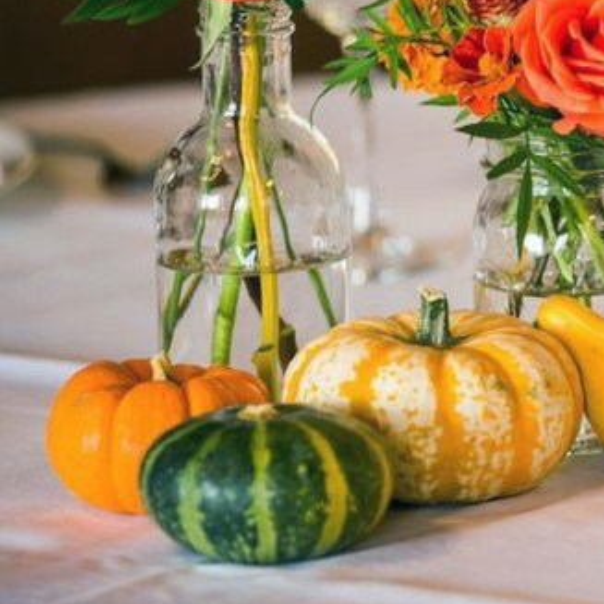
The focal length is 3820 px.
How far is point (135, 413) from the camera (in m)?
1.362
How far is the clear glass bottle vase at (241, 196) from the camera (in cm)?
143.4
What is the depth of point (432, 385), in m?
1.354
